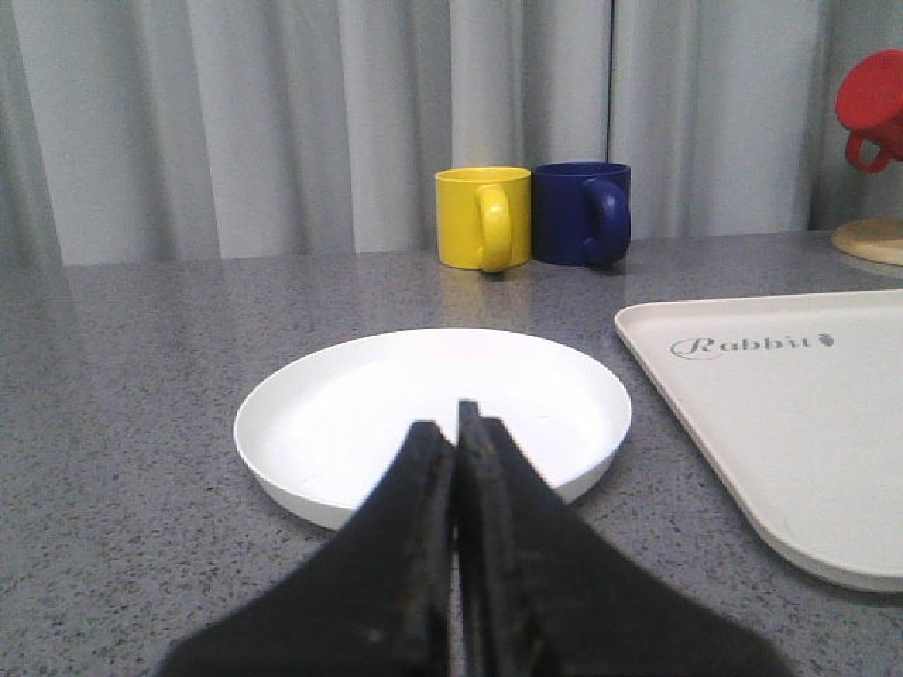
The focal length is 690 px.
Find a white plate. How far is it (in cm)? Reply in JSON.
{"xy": [340, 409], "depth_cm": 36.8}
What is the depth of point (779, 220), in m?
0.70
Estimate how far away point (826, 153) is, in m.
0.70
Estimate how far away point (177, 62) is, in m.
0.67
